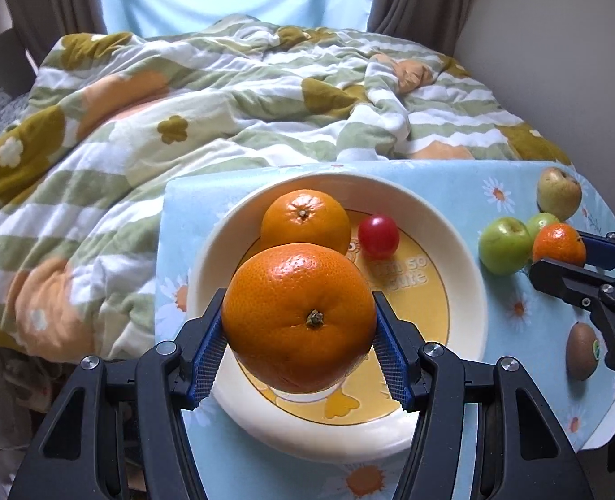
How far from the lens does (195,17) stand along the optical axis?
0.849 m

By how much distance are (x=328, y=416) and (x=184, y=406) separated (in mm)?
117

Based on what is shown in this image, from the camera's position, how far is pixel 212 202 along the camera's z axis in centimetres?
22.7

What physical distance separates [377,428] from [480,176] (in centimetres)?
29.1

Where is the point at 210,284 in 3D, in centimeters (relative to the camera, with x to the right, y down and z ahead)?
(-6.1, 2.2, 16.5)

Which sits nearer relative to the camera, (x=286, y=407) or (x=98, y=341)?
(x=286, y=407)

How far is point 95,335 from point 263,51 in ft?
2.964

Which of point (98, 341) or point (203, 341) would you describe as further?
point (98, 341)

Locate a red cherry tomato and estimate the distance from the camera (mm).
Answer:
(378, 229), 190 mm

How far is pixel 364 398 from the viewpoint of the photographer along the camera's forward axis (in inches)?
6.27

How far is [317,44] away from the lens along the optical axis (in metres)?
0.752

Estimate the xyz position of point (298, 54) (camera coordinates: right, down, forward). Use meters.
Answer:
(-0.026, -0.634, 0.740)

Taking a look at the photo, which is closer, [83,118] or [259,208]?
[259,208]

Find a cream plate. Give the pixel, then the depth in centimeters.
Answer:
(467, 264), 18.2 centimeters

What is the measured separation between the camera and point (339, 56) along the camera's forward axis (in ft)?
2.376

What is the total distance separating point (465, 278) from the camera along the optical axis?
0.182 meters

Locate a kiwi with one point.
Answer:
(582, 350)

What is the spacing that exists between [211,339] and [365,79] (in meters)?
0.725

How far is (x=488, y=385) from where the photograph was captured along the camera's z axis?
6.3cm

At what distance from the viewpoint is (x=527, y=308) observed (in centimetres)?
20.3
